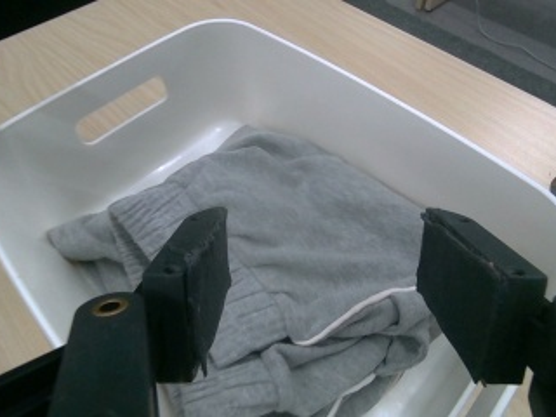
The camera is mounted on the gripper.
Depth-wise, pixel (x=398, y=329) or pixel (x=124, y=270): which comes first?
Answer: pixel (x=398, y=329)
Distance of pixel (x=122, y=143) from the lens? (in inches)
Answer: 11.0 inches
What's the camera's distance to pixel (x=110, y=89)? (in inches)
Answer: 9.8 inches
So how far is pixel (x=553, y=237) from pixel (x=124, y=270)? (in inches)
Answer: 9.7 inches
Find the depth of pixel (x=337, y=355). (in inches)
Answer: 7.6 inches
